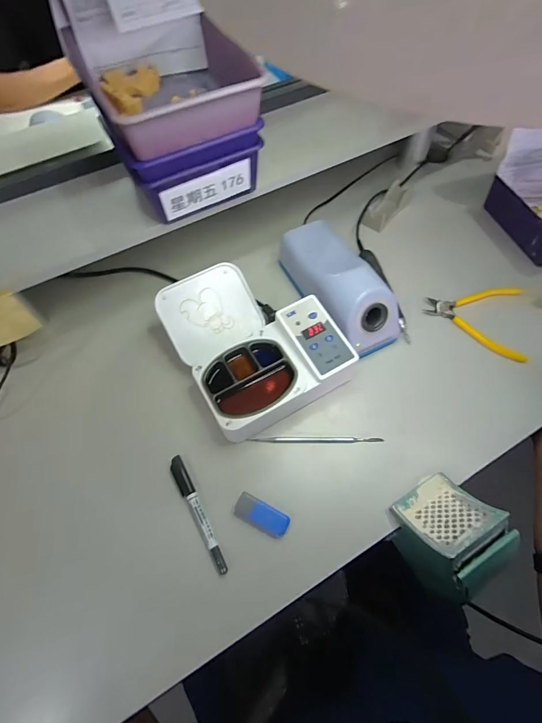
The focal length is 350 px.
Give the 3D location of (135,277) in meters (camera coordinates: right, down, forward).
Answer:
(-0.234, -0.145, 0.608)

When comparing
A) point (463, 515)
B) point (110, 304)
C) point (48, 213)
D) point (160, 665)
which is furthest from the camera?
point (110, 304)

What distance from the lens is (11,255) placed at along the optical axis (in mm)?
439

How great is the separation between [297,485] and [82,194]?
1.564 feet

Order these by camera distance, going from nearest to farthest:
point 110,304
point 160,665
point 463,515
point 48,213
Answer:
point 463,515, point 160,665, point 48,213, point 110,304

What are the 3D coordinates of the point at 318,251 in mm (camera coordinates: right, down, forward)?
(67, -156, 494)

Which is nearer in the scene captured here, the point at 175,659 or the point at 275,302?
the point at 175,659

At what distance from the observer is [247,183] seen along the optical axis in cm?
44.1

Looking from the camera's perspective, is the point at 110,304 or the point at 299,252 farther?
the point at 110,304

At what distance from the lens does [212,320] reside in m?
0.478

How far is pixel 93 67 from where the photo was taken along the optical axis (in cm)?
39.8

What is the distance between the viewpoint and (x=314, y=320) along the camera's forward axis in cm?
45.4

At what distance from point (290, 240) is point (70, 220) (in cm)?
29.9

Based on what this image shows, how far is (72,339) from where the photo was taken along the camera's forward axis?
55.5cm

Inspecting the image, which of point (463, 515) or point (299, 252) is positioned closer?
point (463, 515)

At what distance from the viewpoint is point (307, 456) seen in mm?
452

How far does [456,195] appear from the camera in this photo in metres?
0.642

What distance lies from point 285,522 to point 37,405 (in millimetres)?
386

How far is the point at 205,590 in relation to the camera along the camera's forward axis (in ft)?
1.412

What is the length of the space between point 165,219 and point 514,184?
0.608 m

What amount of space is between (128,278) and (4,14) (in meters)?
0.894

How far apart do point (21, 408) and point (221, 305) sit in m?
0.315

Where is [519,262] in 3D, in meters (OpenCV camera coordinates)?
(0.406, -0.162, 0.573)
